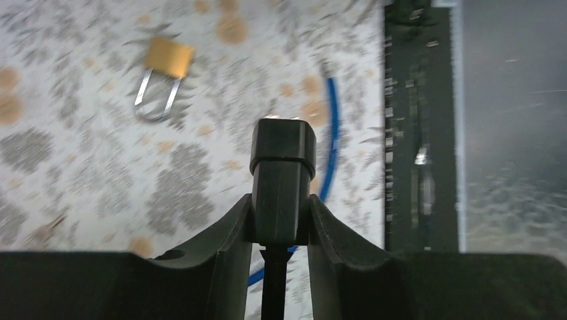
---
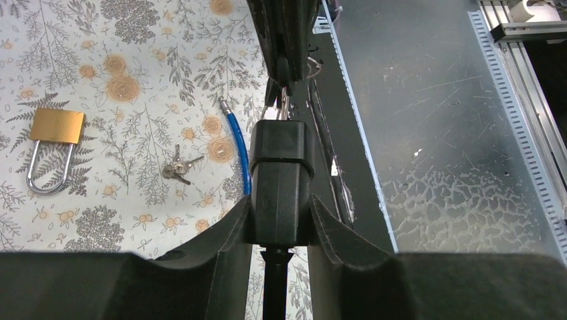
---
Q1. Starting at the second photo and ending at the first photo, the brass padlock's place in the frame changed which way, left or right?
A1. right

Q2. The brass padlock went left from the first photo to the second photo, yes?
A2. yes

